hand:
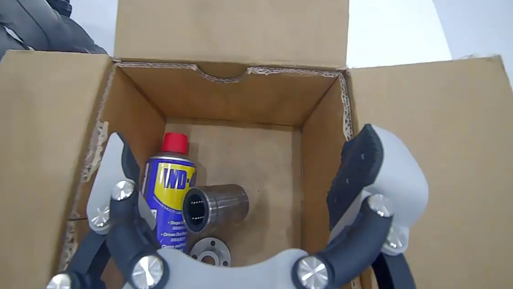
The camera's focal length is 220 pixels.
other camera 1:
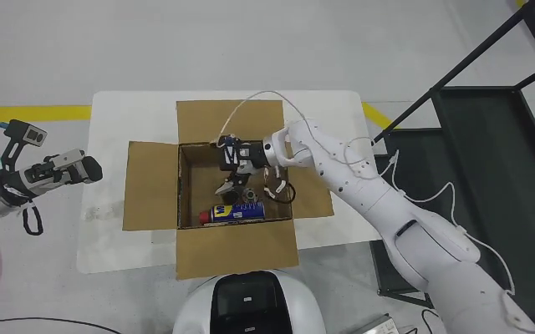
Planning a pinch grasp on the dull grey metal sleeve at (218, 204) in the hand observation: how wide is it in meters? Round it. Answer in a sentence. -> A grasp on the dull grey metal sleeve at (218, 204) in the hand observation requires a jaw opening of about 0.05 metres.
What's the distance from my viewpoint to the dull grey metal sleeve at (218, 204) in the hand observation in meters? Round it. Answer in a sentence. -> Looking through the camera, the dull grey metal sleeve at (218, 204) in the hand observation is about 0.24 metres away.
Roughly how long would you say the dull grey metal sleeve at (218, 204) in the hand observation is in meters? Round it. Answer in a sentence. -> The longest measurement of the dull grey metal sleeve at (218, 204) in the hand observation is around 0.08 metres.
